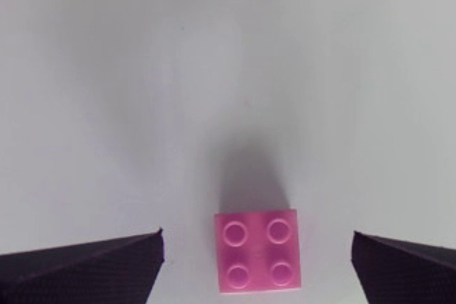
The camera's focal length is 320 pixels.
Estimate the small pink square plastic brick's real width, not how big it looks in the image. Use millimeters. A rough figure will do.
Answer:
30
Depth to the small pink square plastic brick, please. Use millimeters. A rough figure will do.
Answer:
118
